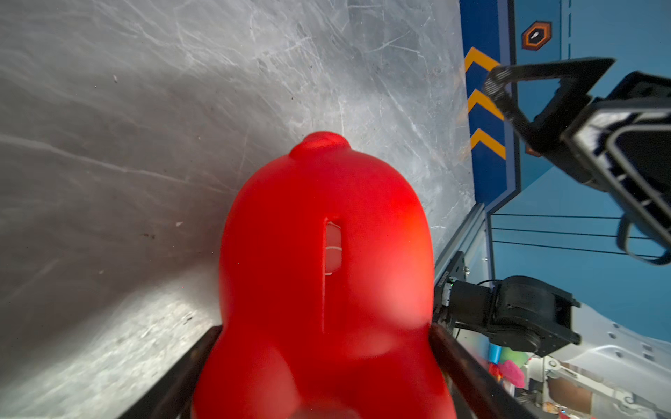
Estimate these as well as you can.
Compute the depth of the surface at (x=446, y=66) in camera coordinates. Measure in mm.
=> Measured from the camera, the surface at (x=446, y=66) is 408 mm away.
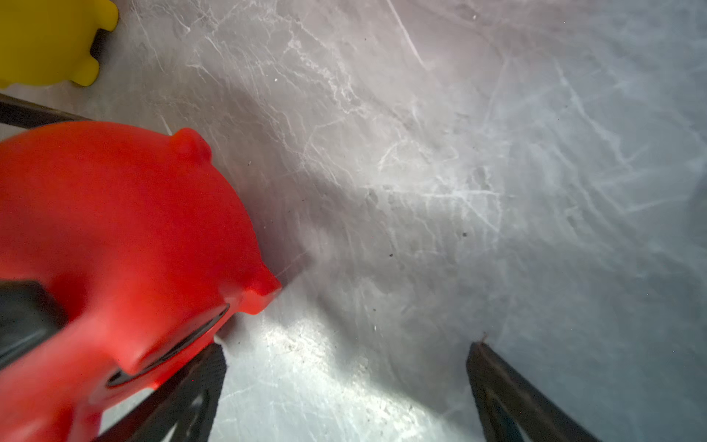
Compute the depth of the surface at (x=332, y=100) in camera coordinates. Measure in mm.
=> Measured from the camera, the surface at (x=332, y=100) is 144 mm away.
